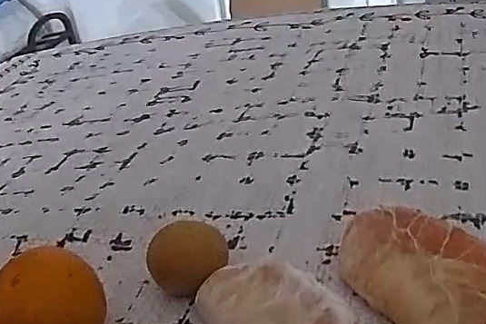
To avoid crossing, the arm entering from the image's right edge should take which object, the brown round fruit seen at (188, 250) or the small orange seen at (46, 299)?
(1) the small orange (2) the brown round fruit
(2)

If the brown round fruit seen at (188, 250) is struck on the side facing away from the small orange seen at (46, 299), which way does it get knocked from the camera's view, right or left?
(1) right (2) left
(2)

